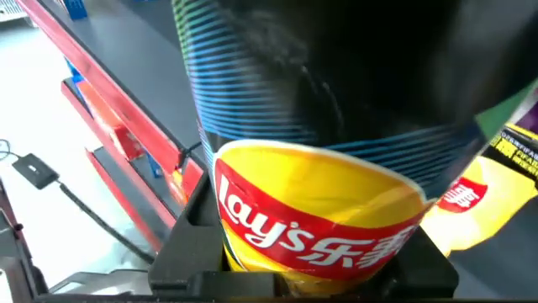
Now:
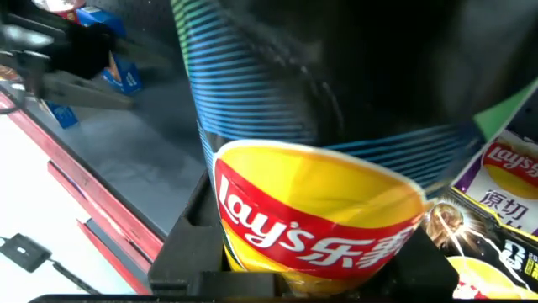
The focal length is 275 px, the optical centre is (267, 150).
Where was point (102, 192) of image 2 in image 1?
[100, 79]
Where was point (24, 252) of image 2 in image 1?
[35, 170]
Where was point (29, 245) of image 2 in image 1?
[40, 165]
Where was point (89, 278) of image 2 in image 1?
[91, 202]
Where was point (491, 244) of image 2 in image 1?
hidden
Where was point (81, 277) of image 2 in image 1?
[83, 200]
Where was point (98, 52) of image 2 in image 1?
out of view
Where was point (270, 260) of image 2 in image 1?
moved
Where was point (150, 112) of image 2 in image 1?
[156, 22]
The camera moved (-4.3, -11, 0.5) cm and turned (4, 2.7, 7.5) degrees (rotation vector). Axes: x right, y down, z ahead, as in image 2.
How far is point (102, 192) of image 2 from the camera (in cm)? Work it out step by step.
In image 1: (100, 79)
Lens distortion: small
Without the rotation = (100, 79) rotated by (-4, -2.7, -7.5) degrees = (77, 121)
Shift in y = 121 - 192 = -71 px
Pixels from centre = 121 - 150 = -29 px
Depth = (focal length × move down - pixels from centre × move ahead) / shift = (275 × (-11) - (-29) × 0.5) / (-71) = (-3025 - (-14.5)) / (-71) = -3010.5 / (-71) = 42.4 cm
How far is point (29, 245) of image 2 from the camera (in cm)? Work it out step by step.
In image 1: (40, 165)
Lens distortion: small
Without the rotation = (40, 165) rotated by (-4, -2.7, -7.5) degrees = (20, 217)
Shift in y = 217 - 245 = -28 px
Pixels from centre = 217 - 150 = 67 px
Depth = (focal length × move down - pixels from centre × move ahead) / shift = (275 × (-11) - 67 × 0.5) / (-28) = (-3025 - 33.5) / (-28) = -3058.5 / (-28) = 109.2 cm
